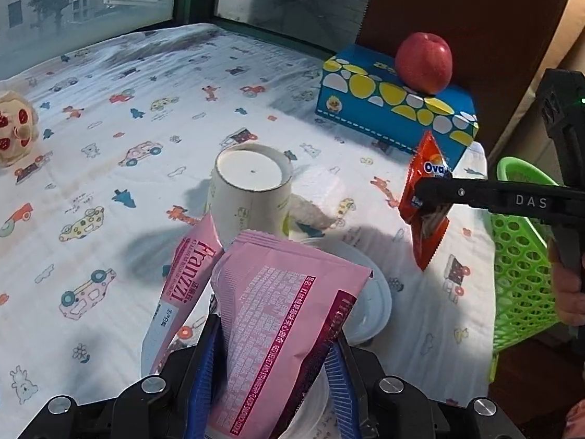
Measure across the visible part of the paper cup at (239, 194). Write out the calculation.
Real size ~ 5.5 cm
Opposite edges: (208, 192), (289, 199)
Size in the image = sqrt((289 - 208)**2 + (199 - 192)**2) = 81 px
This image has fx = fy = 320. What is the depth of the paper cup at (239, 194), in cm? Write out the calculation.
Depth = focal length * real size / size in the image = 320 * 5.5 / 81 = 21.7 cm
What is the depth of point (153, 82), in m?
0.441
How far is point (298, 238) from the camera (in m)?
0.287
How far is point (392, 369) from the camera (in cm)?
21.8
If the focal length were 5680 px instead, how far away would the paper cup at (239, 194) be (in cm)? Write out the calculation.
Depth = focal length * real size / size in the image = 5680 * 5.5 / 81 = 385.7 cm
